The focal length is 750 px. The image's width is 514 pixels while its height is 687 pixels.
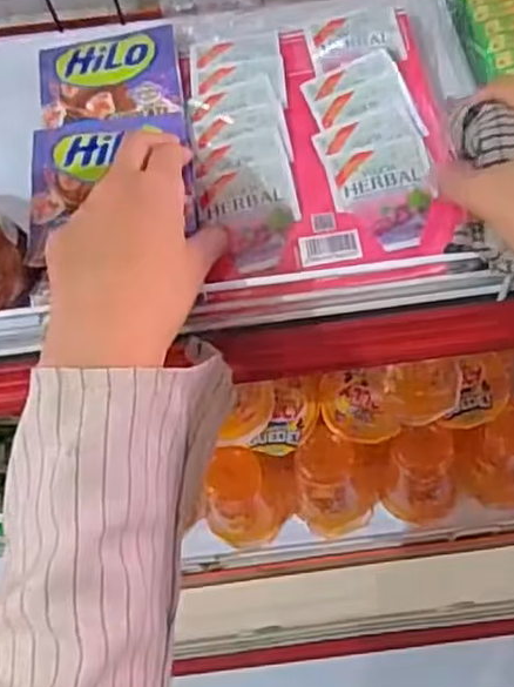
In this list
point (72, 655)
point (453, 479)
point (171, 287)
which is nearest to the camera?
point (72, 655)

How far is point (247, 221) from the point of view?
0.419m

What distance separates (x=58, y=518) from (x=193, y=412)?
0.258ft

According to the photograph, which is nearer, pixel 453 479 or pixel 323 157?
pixel 323 157

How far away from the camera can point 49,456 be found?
30.2cm

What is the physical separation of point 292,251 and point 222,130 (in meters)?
0.096

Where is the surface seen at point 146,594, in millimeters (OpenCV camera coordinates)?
(-45, 103, 322)

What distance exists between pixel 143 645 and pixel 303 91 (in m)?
0.317

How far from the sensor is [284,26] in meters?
0.475

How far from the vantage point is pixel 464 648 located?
3.517 ft

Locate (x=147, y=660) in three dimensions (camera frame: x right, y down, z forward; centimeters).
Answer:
(-4.6, 13.3, 32.9)

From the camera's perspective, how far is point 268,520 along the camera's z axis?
0.651 meters

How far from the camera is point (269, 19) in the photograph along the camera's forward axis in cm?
48.1

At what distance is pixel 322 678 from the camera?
1053 mm

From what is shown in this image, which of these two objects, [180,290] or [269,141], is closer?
[180,290]

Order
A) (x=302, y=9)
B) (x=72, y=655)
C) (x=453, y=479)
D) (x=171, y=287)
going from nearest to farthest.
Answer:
(x=72, y=655) < (x=171, y=287) < (x=302, y=9) < (x=453, y=479)

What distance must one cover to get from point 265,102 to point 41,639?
313 mm

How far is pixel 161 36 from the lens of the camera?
1.561ft

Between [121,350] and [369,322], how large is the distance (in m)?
0.149

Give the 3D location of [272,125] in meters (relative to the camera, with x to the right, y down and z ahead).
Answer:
(0.010, -0.132, 0.443)

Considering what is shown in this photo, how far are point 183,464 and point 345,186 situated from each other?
0.180 metres

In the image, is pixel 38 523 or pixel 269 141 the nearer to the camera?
pixel 38 523

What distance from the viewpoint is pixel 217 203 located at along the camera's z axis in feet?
1.391
